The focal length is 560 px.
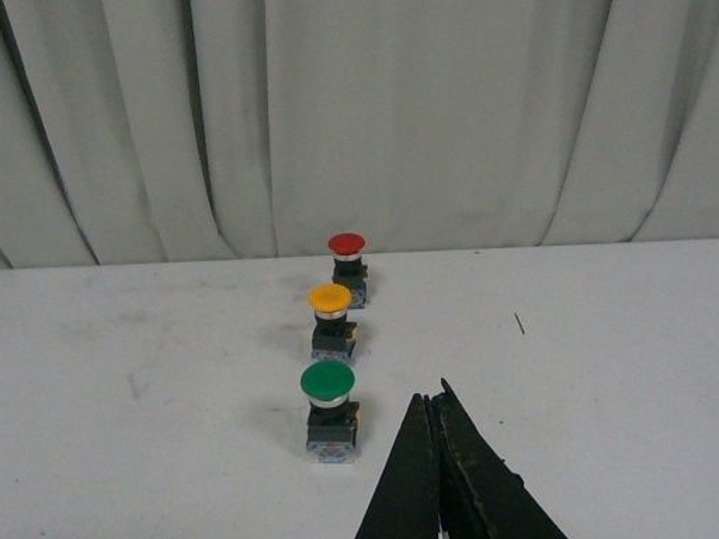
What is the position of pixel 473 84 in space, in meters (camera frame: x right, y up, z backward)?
(0.118, 0.190, -0.577)

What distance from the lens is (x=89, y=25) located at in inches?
21.62

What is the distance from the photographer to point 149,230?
67.7 centimetres

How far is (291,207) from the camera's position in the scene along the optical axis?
0.658 metres

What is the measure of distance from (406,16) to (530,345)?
34.0 cm

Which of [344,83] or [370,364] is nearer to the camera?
[370,364]

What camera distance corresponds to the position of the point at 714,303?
0.589 metres

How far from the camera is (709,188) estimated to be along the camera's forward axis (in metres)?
0.657

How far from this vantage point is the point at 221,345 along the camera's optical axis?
1.829 feet

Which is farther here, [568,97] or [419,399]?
[568,97]

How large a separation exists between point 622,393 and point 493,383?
0.110 m

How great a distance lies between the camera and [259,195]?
64.9 cm

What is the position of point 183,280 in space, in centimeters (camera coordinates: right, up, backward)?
(-21.2, -1.3, -67.2)

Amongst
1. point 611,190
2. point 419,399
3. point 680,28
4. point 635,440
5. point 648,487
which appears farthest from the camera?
point 611,190

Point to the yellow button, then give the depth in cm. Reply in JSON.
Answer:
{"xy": [330, 299], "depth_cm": 48.7}

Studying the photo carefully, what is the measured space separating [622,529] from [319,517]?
20.5 cm

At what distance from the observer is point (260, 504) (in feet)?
1.294

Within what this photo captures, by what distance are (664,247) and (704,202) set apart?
0.225 feet
